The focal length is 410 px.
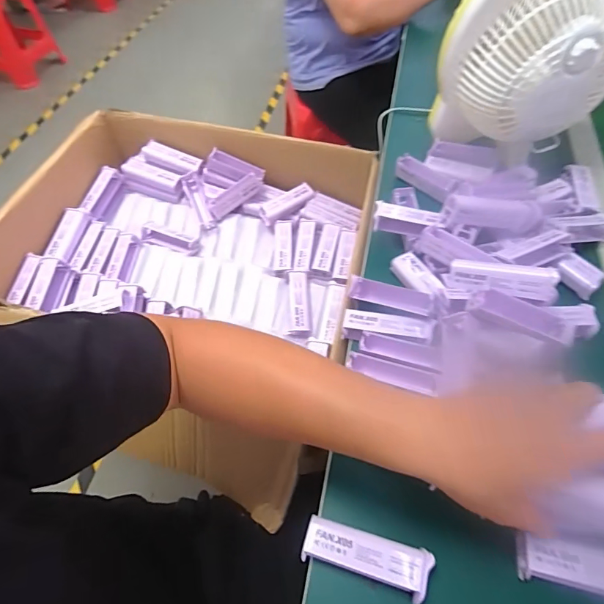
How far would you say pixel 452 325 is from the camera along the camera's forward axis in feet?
1.419

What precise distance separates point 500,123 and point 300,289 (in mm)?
369

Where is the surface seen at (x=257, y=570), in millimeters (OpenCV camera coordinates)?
(-53, 322, 494)

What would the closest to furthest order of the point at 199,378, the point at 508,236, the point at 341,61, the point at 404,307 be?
the point at 199,378
the point at 404,307
the point at 508,236
the point at 341,61

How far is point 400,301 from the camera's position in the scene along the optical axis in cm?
47.3

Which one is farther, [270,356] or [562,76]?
[562,76]

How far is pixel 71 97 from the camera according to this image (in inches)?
89.98

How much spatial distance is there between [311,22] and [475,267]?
97.8 cm

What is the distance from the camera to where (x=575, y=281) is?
49.2 cm

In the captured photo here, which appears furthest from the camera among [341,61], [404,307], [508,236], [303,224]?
[341,61]

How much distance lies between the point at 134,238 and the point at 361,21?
0.738m

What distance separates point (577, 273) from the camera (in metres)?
0.492

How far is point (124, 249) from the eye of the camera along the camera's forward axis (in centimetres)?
67.9

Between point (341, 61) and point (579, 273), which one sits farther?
point (341, 61)

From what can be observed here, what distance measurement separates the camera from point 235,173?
0.731m

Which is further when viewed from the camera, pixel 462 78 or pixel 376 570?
pixel 462 78

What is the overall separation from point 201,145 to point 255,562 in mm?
662

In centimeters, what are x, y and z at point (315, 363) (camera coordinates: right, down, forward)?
(1.1, 5.0, 33.1)

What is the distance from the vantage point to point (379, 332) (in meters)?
0.459

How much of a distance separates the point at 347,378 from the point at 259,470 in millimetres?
254

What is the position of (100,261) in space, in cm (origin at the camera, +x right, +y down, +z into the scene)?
(-32.8, -6.6, 67.0)

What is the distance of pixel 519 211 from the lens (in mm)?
517

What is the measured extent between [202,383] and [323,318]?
326 mm
